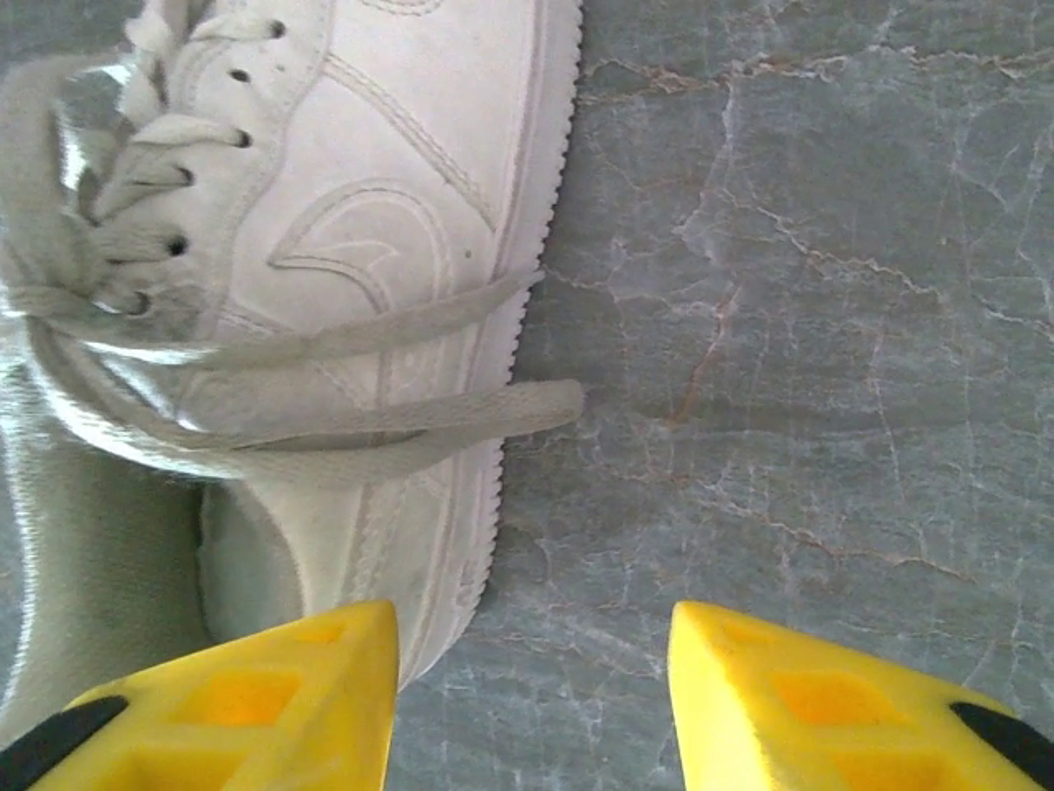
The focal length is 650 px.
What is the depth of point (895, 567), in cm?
16.3
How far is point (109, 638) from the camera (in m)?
0.14
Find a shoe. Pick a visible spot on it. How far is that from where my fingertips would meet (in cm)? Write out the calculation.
Where the fingertips would meet: at (536, 632), depth ~ 9.3 cm
Shoe: at (269, 267), depth ~ 11.7 cm
Forward = object depth - fingertip depth = 11.7 - 9.3 = 2.4 cm
Right of the fingertips ~ -4.9 cm
Down from the fingertips ~ -5.7 cm
Straight-line distance = sqrt(forward**2 + right**2 + down**2) = sqrt(2.4**2 + (-4.9)**2 + (-5.7)**2) = 7.9 cm
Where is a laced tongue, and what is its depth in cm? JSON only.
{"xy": [56, 272], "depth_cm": 10.1}
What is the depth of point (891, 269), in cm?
15.7
